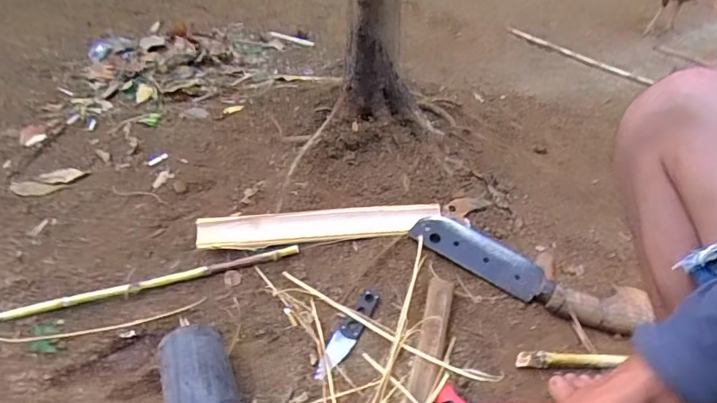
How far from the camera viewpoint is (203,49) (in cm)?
148.0

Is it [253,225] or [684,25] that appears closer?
[253,225]

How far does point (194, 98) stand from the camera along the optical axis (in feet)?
3.857

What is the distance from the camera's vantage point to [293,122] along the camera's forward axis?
103.0 cm

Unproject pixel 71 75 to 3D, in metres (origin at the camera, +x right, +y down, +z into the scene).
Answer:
(-0.808, -0.356, 1.380)

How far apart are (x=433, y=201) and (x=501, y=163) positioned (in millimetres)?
225

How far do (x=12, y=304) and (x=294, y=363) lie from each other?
0.437m

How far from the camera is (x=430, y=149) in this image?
0.945m

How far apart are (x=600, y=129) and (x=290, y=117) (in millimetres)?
789

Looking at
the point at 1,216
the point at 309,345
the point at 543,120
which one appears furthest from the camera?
the point at 543,120

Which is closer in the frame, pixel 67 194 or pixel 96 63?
pixel 67 194

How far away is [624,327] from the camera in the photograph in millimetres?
711

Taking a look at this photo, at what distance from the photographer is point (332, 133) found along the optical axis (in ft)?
2.992

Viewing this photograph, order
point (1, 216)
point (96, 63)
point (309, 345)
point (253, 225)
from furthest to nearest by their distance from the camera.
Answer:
1. point (96, 63)
2. point (1, 216)
3. point (253, 225)
4. point (309, 345)

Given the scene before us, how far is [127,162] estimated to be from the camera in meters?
0.971

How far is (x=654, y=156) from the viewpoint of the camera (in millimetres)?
487

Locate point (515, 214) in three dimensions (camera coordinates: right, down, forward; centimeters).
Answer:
(28.5, 2.3, 88.9)

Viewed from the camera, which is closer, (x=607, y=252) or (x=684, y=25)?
(x=607, y=252)

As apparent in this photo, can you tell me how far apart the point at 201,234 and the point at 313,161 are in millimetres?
245

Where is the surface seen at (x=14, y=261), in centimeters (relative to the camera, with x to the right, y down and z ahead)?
(-55.9, 9.8, 79.7)

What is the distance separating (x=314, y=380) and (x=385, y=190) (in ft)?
1.198

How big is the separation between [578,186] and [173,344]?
0.817 m

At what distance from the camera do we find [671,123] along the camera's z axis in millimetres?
476
